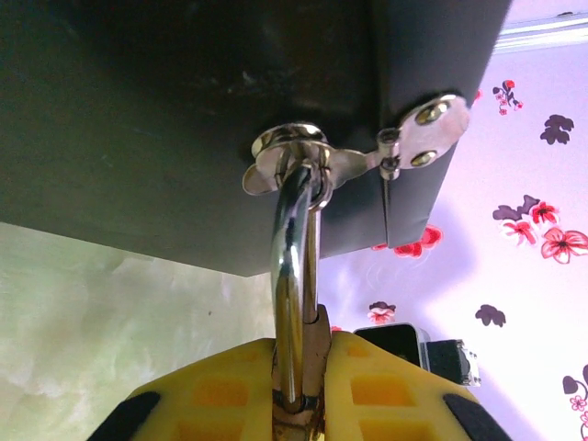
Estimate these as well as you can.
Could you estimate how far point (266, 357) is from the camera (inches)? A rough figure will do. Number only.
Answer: 3
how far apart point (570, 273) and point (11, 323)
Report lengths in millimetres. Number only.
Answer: 674
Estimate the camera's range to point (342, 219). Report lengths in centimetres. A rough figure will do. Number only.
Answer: 11
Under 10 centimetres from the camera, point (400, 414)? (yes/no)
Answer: yes
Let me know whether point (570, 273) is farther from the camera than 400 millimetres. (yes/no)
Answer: yes
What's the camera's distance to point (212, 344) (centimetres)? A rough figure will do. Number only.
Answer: 23
